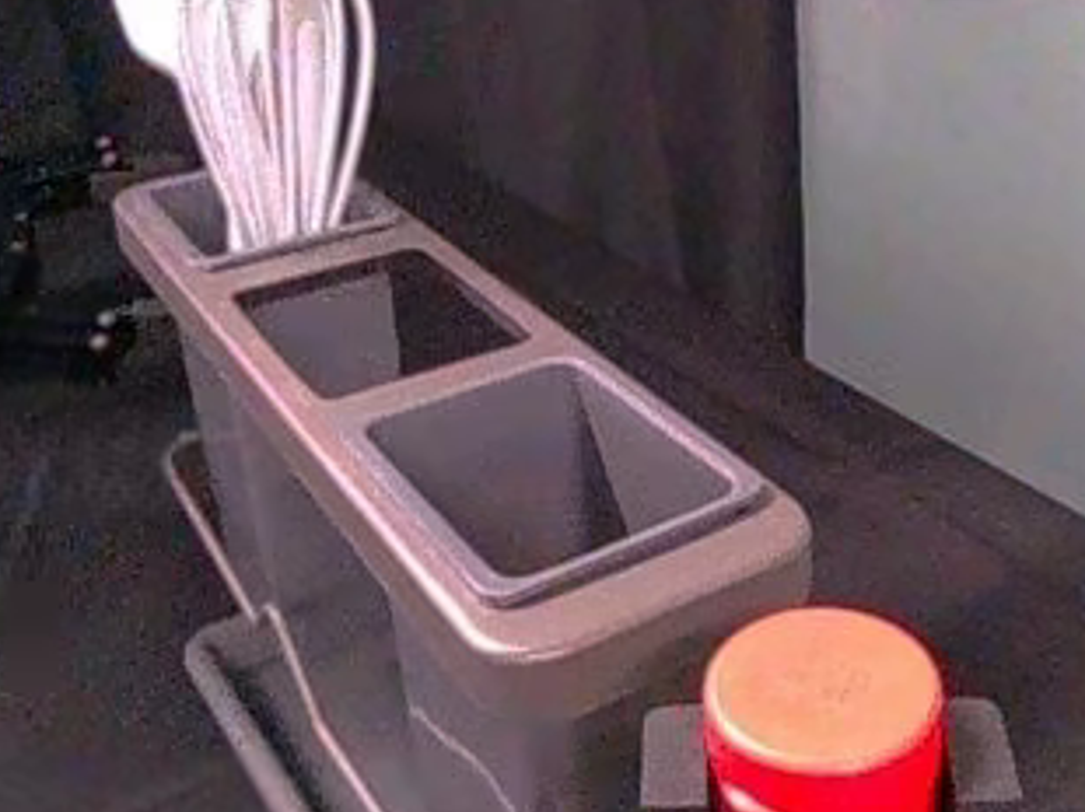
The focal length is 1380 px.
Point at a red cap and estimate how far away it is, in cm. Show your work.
Location: (827, 719)
Opposite edges: (708, 759), (943, 759)
Span in pixels = 943 - 708 = 235 px
True span ≈ 2.4 cm
Distance from the camera = focal length × true span / span in pixels = 1380 × 2.4 / 235 = 14.1 cm
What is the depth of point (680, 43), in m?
1.01
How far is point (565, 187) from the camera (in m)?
1.05
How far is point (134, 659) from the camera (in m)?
0.43
